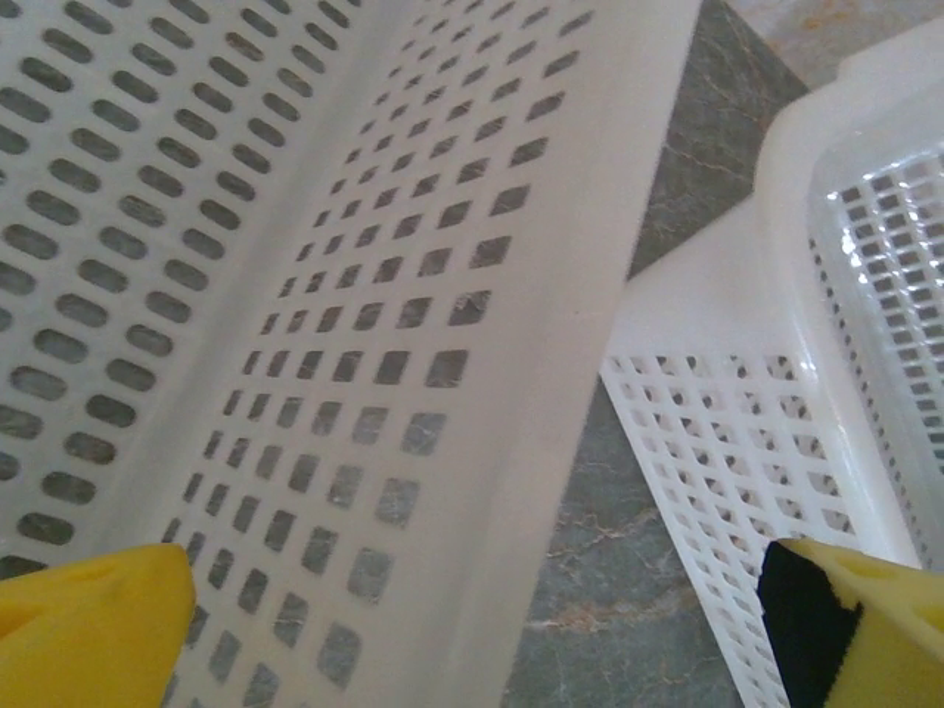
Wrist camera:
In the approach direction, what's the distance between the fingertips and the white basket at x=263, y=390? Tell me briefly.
4.6 centimeters or so.

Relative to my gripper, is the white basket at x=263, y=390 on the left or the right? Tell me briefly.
For the white basket at x=263, y=390, it's left.

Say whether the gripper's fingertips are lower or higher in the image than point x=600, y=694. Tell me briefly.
The gripper's fingertips are higher in the image.

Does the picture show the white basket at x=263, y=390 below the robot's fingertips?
No.

